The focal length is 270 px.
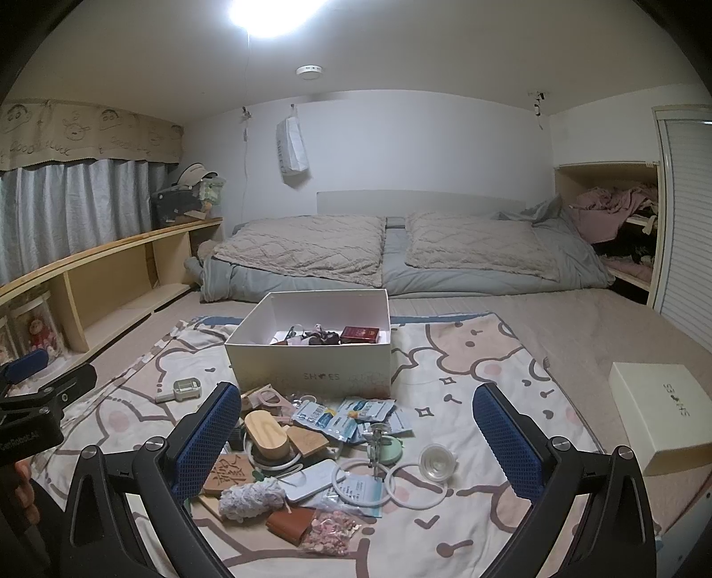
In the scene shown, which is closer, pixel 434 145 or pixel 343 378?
pixel 343 378

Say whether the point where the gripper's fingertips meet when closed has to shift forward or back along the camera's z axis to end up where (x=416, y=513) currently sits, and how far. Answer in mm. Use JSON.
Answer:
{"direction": "forward", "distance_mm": 123}

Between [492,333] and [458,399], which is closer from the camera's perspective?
[458,399]

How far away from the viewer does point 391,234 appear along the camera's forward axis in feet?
4.156

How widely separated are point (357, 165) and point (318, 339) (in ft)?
3.386

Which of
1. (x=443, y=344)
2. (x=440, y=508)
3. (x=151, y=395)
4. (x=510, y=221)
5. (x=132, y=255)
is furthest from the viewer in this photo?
(x=510, y=221)

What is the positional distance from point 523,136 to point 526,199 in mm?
389

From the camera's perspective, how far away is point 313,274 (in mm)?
1028

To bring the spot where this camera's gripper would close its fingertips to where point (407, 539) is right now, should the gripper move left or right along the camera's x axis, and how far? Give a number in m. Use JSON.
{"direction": "right", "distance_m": 0.053}

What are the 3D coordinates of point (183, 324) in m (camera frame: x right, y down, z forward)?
(-0.541, 0.057, 0.725)

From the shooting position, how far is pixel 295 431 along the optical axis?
356 millimetres

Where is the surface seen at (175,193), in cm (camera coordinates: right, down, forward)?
(-93.0, -57.4, 108.7)

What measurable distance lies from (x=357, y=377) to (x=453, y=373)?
209mm

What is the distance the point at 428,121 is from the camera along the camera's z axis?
3.828ft

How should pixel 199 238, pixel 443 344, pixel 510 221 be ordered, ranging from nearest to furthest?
pixel 443 344 < pixel 510 221 < pixel 199 238

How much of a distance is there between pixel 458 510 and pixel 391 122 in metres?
1.509

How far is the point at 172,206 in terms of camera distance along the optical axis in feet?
3.679

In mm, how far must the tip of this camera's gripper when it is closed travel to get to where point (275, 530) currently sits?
250

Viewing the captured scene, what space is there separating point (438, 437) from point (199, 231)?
5.278 ft

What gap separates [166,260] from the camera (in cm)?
109.9

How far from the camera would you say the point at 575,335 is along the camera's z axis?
616 millimetres

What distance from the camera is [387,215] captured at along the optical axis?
1.343 m

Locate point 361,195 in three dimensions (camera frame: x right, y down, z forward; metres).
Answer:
(0.012, -0.562, 1.320)

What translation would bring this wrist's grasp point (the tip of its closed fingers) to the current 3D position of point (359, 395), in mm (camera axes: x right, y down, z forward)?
(0, 129, 358)

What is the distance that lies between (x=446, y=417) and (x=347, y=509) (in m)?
0.230

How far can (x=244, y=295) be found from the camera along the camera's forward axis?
99.9 centimetres

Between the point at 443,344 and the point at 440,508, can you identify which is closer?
the point at 440,508
